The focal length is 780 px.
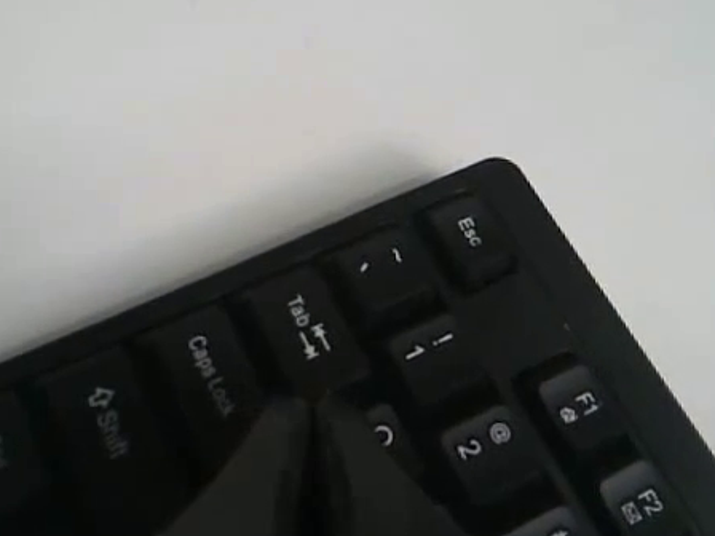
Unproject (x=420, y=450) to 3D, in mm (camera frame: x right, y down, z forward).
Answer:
(11, 32, 137)

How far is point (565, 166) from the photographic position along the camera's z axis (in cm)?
18.8

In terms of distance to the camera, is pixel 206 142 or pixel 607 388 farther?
pixel 206 142

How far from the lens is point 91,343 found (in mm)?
138

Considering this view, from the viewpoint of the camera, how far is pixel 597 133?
19.3 cm

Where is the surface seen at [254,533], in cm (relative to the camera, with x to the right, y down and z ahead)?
(-1.0, 2.6, 7.5)

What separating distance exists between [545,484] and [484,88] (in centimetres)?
9.8

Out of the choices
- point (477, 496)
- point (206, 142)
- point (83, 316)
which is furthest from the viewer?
point (206, 142)

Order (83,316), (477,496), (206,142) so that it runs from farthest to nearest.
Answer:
(206,142) > (83,316) > (477,496)

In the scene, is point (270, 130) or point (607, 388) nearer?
point (607, 388)

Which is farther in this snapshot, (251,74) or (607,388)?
(251,74)

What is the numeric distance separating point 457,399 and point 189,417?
1.86 inches

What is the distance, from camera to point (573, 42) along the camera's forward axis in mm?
204

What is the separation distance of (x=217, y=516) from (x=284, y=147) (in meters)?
0.11

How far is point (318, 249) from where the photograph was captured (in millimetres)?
152

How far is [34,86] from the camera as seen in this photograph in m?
0.17

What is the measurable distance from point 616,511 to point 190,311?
82 millimetres

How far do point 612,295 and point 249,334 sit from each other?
8.3cm

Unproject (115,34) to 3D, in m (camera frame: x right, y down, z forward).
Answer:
(-0.057, -0.055, 0.183)

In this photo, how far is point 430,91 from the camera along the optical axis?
191 mm

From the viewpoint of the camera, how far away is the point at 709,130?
199 mm

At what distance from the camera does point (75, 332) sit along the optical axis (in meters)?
0.14

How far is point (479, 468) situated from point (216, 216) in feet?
0.25
